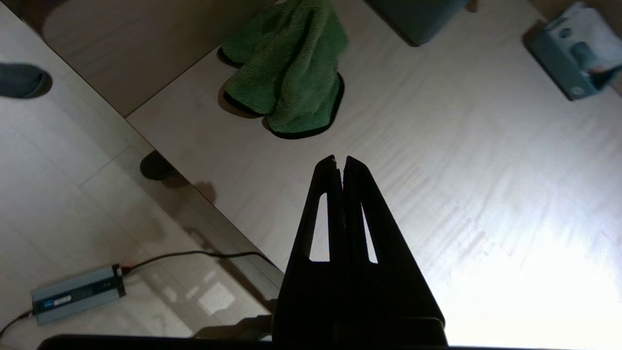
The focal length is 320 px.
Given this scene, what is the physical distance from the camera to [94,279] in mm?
971

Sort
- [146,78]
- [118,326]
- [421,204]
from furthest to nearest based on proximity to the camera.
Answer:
[118,326], [421,204], [146,78]

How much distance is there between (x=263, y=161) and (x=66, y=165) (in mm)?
974

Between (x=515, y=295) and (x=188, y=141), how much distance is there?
422 mm

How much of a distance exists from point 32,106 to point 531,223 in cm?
134.5

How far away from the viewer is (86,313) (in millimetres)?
958

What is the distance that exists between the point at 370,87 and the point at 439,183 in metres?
0.143

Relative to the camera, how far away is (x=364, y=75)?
1.248 ft

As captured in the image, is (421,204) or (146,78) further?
(421,204)

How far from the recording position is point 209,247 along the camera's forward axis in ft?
3.410

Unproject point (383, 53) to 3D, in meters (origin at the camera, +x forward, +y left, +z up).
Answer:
(0.391, -0.089, 0.156)

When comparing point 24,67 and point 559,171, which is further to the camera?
point 24,67

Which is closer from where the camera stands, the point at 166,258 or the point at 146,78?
the point at 146,78

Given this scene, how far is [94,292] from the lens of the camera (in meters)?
0.965

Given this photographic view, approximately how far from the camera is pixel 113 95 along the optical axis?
27.7 centimetres

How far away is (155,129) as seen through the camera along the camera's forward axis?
0.320 m

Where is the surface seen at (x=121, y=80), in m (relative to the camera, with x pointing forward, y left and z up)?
(0.268, 0.164, 0.085)

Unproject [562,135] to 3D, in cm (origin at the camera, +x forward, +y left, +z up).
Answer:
(43.7, -35.2, 6.1)

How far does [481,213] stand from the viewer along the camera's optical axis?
38.8 cm

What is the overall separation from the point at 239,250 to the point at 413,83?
32.74 inches

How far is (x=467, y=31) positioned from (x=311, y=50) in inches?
10.83

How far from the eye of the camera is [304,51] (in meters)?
0.278

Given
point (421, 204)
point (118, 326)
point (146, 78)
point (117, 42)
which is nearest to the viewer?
point (117, 42)
